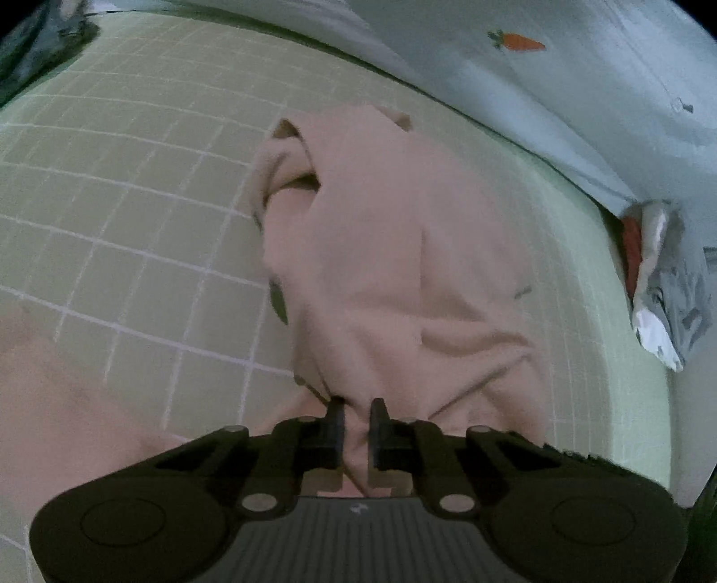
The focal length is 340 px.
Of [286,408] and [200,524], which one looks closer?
[200,524]

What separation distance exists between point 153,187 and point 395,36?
351mm

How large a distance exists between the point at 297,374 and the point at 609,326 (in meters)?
0.460

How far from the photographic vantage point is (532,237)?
1.186ft

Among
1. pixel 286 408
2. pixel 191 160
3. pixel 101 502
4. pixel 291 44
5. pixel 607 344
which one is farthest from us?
pixel 607 344

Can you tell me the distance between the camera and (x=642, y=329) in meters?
0.445

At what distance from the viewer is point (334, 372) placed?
0.152 m

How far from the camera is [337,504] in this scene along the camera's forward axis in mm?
61

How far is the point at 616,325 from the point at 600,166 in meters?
0.289

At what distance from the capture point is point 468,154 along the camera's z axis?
1.199 feet

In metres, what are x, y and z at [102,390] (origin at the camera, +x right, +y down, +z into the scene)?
(-0.130, 0.034, 0.128)

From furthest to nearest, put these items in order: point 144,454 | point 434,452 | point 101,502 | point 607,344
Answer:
point 607,344
point 144,454
point 434,452
point 101,502

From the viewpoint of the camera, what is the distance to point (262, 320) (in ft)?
0.596

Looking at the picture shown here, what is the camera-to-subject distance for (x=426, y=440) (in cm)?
8.3

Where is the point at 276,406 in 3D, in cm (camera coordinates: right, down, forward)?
(-4.5, 4.4, 16.9)

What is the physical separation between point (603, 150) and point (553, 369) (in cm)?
41.9

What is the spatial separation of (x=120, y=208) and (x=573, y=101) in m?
0.541

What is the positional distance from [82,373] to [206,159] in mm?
165

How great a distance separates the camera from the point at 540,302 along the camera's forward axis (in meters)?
0.318

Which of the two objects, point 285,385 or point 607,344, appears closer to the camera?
point 285,385

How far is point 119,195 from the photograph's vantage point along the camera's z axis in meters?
0.163

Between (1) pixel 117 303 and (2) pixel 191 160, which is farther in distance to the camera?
(2) pixel 191 160

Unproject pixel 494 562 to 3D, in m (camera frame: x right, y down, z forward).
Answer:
(0.023, 0.041, 0.043)
